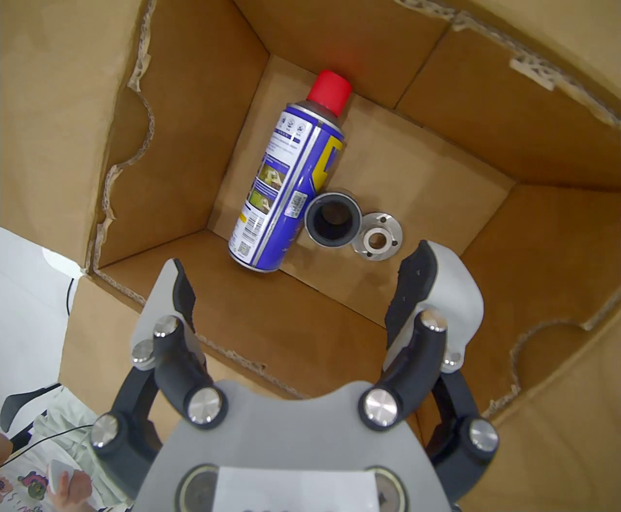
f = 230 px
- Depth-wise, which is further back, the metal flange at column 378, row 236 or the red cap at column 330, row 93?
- The metal flange lies farther out.
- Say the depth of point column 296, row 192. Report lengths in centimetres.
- Point column 296, row 192 sits about 21.0 cm away.
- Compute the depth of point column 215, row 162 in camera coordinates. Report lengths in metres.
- Its depth is about 0.249 m.
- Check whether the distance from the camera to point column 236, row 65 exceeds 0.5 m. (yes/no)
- No.
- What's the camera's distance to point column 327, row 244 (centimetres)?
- I'd estimate 21.1 cm.
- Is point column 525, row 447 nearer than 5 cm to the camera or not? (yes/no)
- No.
